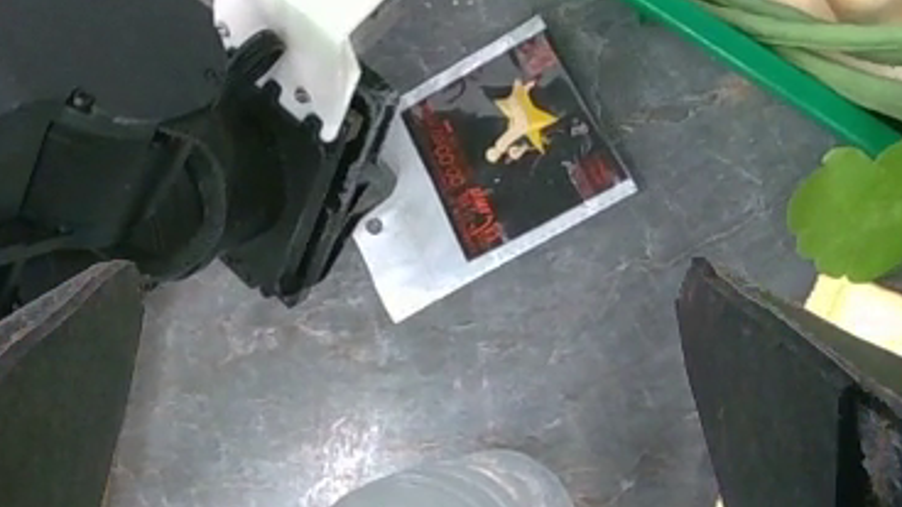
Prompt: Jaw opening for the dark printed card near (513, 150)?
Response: Approx. 7.6 centimeters.

